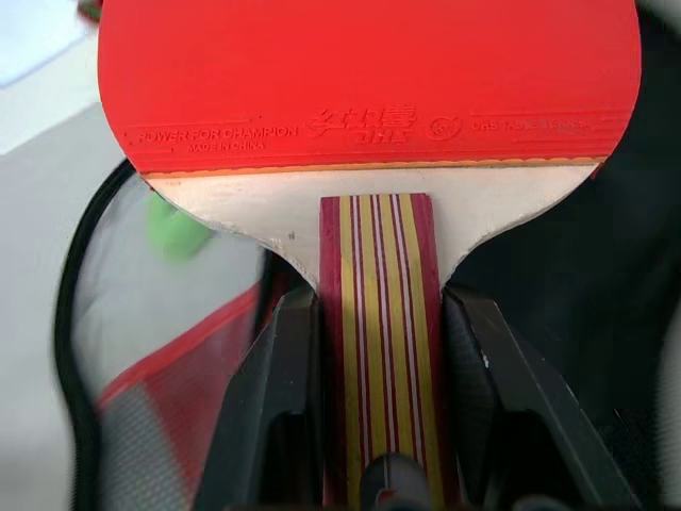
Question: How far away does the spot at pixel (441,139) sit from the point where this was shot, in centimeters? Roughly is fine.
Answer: 10

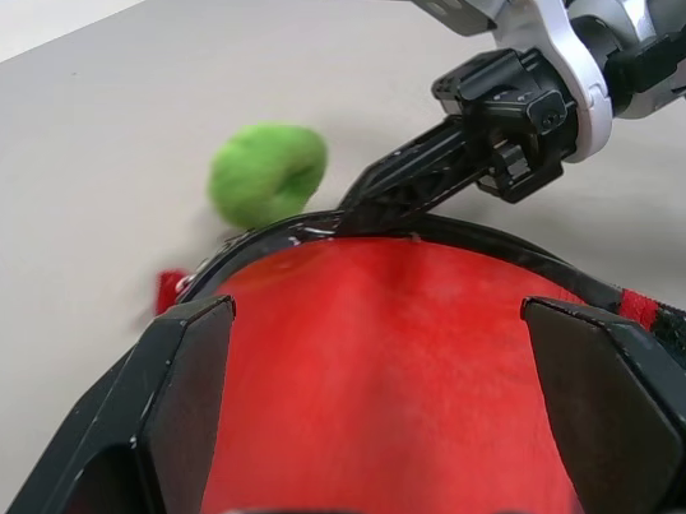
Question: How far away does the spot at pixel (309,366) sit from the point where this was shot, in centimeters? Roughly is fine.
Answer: 18

